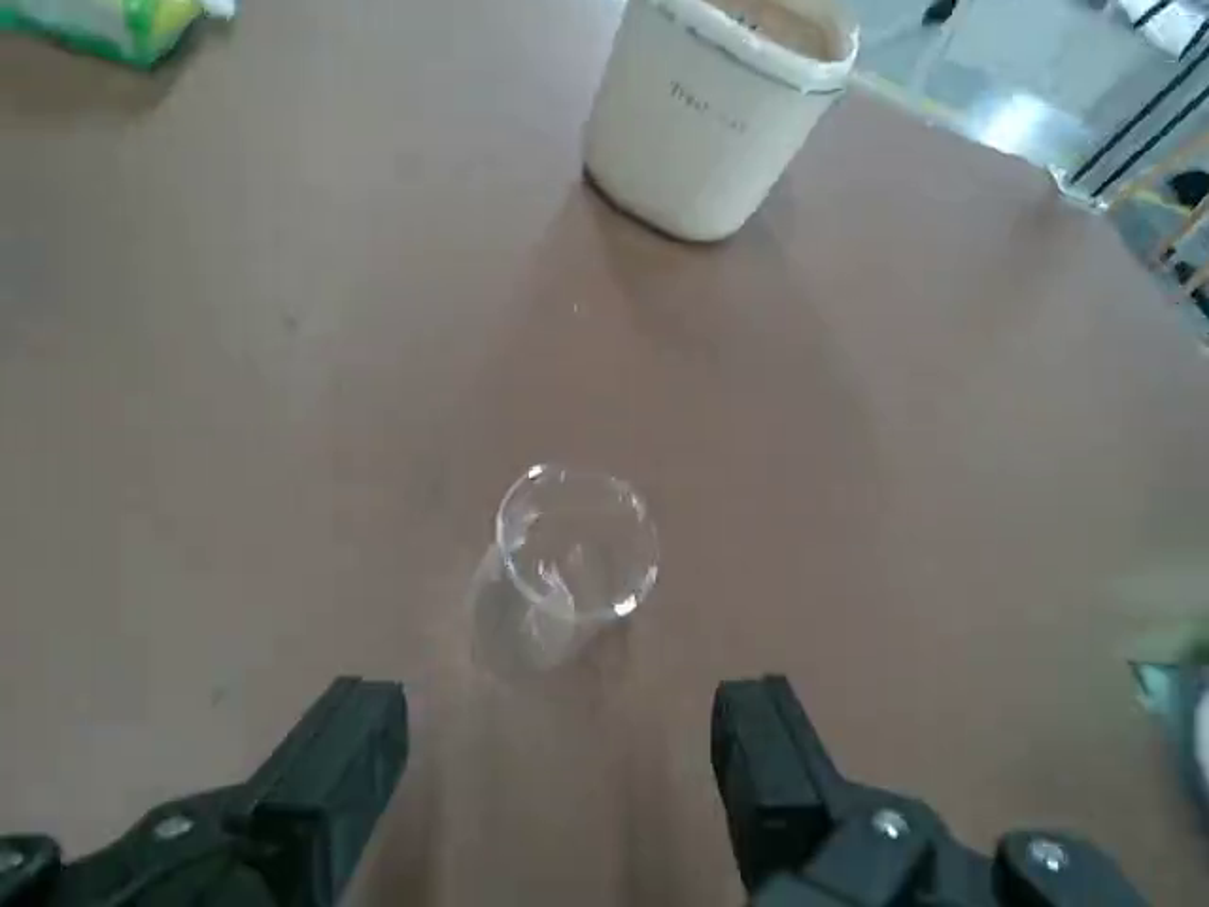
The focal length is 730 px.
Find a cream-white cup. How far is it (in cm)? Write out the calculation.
Pixel: (711, 123)
Edge pixels: (605, 70), (808, 137)
Size in pixels = √((808 − 605)² + (137 − 70)²) = 214 px
Actual size ≈ 12.6 cm
Distance = focal length × actual size / size in pixels = 730 × 12.6 / 214 = 43.0 cm
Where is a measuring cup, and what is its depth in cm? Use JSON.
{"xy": [569, 567], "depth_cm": 32.7}
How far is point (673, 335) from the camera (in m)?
0.44
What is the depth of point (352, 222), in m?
0.39
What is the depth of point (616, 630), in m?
0.32
